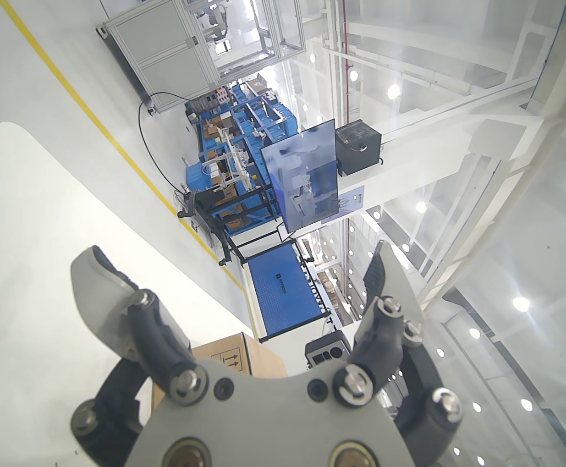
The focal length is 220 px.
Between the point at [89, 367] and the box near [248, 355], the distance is 0.20 m.
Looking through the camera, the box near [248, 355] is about 0.33 m away.
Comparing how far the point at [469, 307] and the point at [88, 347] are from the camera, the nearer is the point at [88, 347].
